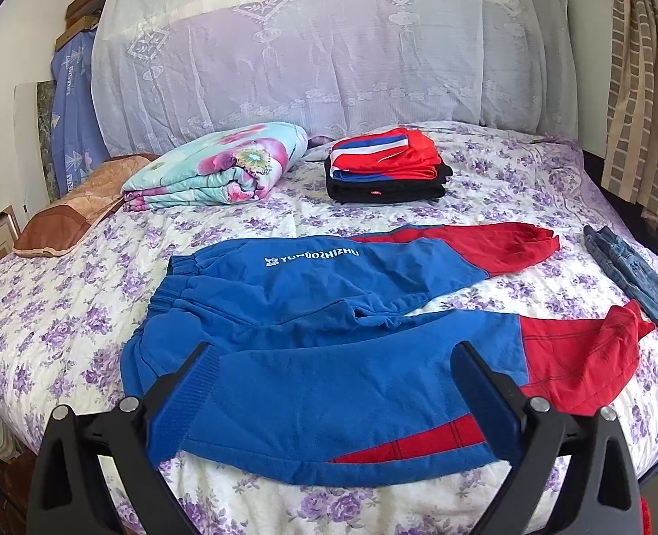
(1) depth of the point at column 550, row 363
(in inches)
Solution: approximately 8.3 inches
(2) How far do you reckon the point at column 359, row 111 is from the point at column 549, row 292? (in inches)
Solution: approximately 30.5 inches
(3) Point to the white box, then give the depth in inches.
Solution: This image doesn't seem to have a white box in it.
(4) pants visible? Return a boolean.
Solution: true
(5) Need depth of the folded floral blanket from the camera. (in inches)
Solution: approximately 22.4 inches
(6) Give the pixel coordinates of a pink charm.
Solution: I can't find the pink charm in this picture.
